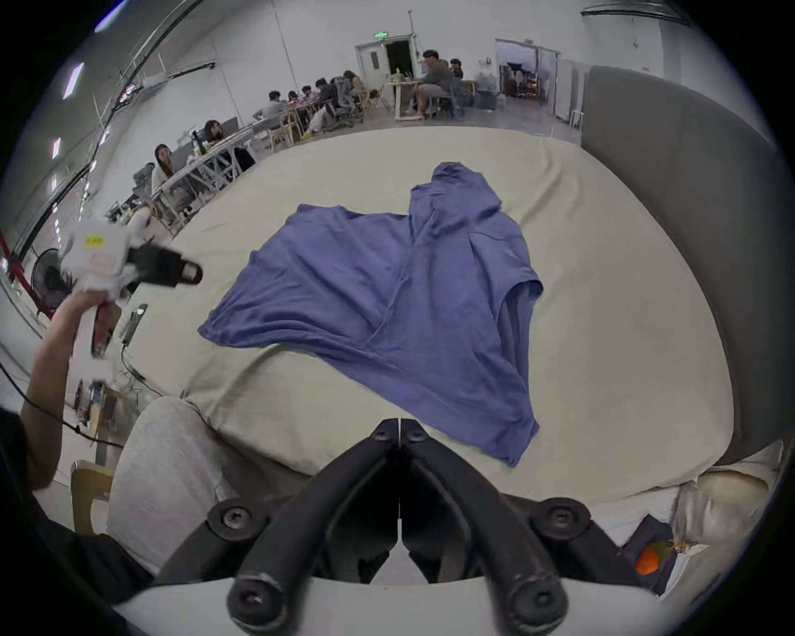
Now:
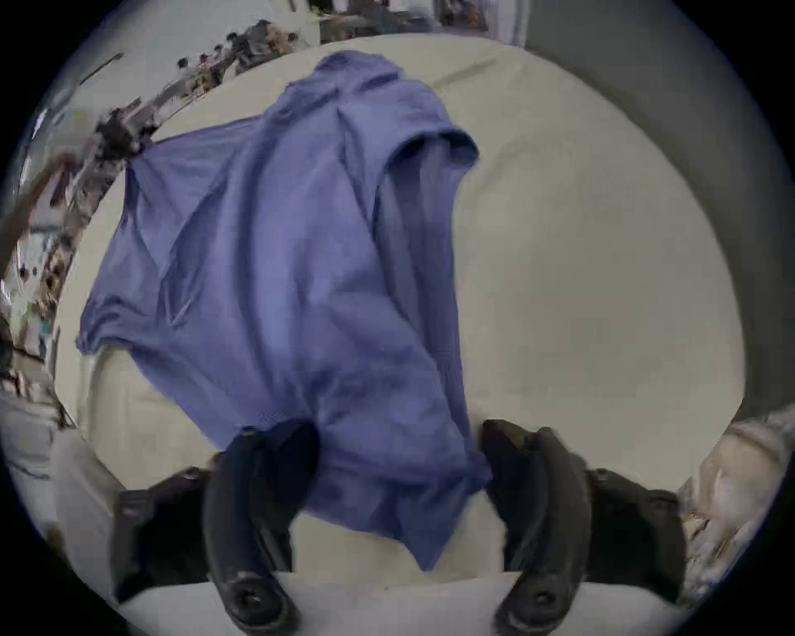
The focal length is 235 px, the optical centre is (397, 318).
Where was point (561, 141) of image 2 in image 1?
[587, 267]
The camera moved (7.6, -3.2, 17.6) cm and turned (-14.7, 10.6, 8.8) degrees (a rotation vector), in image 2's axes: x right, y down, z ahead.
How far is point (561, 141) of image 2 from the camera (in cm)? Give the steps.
In image 1: (587, 267)
Lens distortion: too large to triangulate
Depth by eye ≈ 16.5 cm
